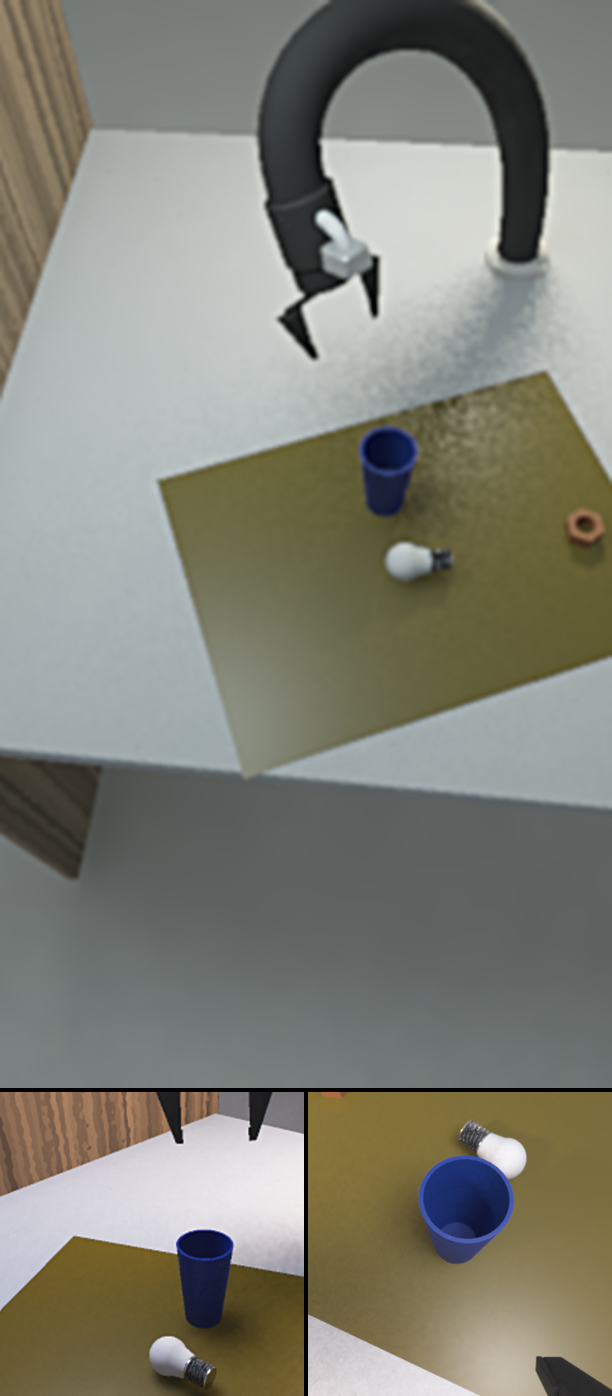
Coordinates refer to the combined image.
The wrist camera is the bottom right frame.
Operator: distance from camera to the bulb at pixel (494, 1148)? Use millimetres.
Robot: roughly 306 mm
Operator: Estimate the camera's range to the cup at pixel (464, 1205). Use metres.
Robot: roughly 0.282 m
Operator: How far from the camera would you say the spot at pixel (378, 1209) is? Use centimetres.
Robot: roughly 31.9 cm
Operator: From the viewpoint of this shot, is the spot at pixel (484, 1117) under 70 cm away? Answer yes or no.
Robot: yes
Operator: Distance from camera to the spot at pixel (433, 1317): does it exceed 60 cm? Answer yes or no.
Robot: no
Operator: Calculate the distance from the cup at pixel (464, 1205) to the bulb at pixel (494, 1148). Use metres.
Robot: roughly 0.070 m
